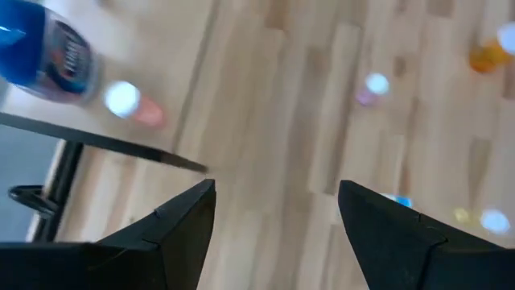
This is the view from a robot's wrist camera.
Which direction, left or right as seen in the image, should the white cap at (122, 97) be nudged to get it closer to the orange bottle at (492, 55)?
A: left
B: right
B: right
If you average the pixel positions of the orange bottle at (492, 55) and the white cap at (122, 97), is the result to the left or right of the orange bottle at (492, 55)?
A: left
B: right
A: left
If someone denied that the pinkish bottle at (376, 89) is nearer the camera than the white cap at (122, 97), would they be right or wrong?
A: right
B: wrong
A: right
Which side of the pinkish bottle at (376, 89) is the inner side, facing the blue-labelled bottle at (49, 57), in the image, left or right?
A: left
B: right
A: left
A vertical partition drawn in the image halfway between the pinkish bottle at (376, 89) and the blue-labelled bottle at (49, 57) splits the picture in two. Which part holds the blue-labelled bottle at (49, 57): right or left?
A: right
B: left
B: left
